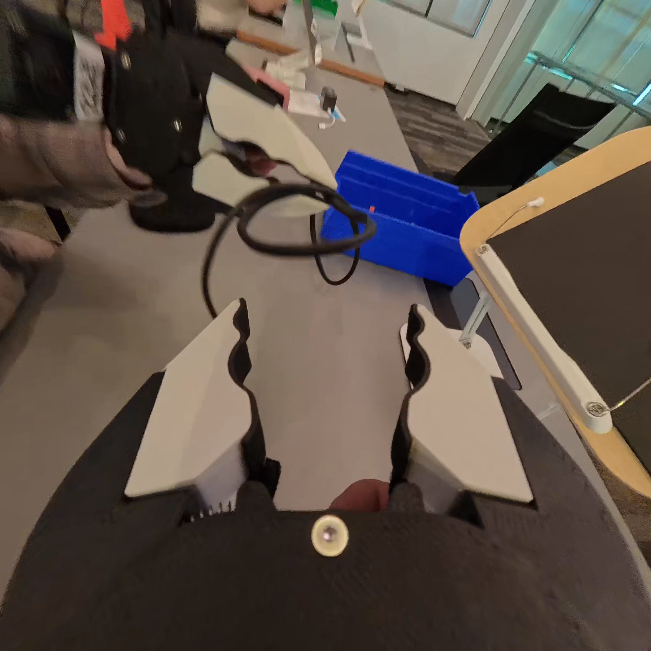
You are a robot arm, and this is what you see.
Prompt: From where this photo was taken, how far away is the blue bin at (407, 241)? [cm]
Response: ~51.4cm

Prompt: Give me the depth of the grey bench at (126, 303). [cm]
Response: ~38.7cm

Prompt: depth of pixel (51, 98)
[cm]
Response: ~14.6cm

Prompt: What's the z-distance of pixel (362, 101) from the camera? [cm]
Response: ~137.4cm

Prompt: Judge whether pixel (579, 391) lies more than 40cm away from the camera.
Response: no

